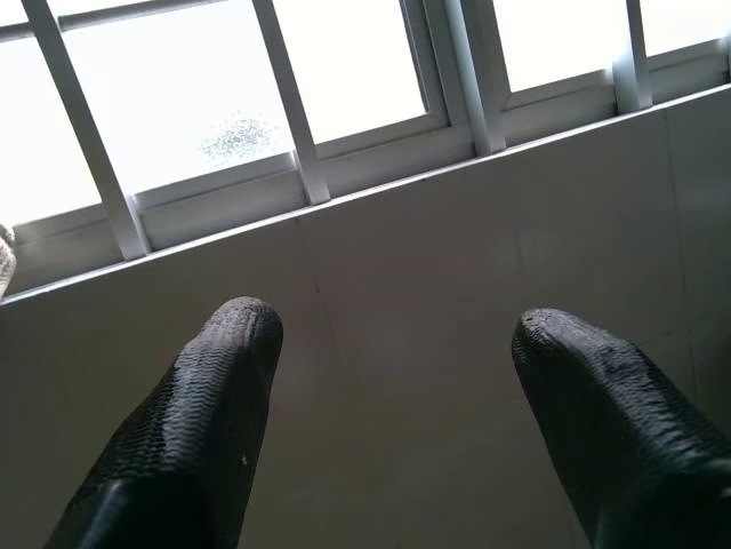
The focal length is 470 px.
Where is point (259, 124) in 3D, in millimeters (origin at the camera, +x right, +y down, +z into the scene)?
(-105, -144, 446)

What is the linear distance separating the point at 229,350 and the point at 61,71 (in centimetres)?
39.4

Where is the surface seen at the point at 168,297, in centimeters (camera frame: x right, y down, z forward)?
(-15.2, 1.8, 35.1)

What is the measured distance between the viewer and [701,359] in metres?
0.514

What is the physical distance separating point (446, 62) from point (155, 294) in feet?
1.165

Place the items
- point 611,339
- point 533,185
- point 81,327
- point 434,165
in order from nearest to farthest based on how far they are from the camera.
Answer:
point 611,339, point 81,327, point 533,185, point 434,165

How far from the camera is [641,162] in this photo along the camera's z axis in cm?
44.8

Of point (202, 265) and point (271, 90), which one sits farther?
point (271, 90)

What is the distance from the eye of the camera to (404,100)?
0.482 meters

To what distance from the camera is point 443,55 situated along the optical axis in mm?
471

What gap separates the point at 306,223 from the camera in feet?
1.214

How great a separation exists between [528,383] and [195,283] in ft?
1.014

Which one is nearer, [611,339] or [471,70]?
[611,339]

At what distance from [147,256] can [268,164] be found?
5.54 inches

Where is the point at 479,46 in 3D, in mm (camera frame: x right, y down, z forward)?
(107, -220, 448)

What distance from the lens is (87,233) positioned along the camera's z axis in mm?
404

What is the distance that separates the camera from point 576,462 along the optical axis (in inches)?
3.09

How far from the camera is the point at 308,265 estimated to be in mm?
376

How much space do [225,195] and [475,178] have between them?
22.9 centimetres

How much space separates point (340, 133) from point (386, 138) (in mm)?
46

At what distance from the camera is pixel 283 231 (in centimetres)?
36.7

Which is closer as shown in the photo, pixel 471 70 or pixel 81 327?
pixel 81 327

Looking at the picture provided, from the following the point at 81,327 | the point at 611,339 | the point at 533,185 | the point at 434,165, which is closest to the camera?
the point at 611,339
